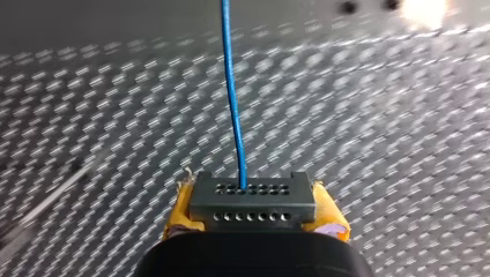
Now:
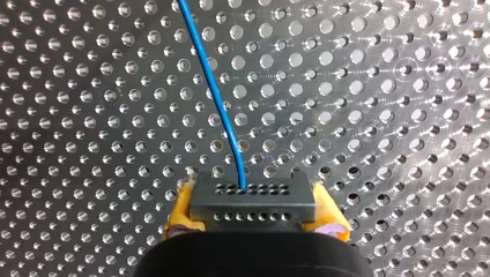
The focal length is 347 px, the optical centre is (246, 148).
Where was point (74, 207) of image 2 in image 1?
out of view
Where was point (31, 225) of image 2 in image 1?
out of view
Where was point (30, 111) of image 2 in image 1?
out of view
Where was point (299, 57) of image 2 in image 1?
[147, 233]
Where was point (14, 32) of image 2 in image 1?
out of view
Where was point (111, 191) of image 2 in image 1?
out of view
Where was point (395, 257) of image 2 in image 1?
out of view
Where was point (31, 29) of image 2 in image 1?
out of view
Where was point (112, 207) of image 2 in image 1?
out of view
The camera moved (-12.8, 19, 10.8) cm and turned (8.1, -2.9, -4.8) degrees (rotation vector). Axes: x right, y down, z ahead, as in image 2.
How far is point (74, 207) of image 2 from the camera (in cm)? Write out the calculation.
Same point in image 1: out of view, so can't triangulate
Estimated depth: about 29.5 cm
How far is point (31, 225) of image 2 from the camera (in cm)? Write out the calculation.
Same point in image 1: out of view, so can't triangulate
Estimated depth: about 30.8 cm
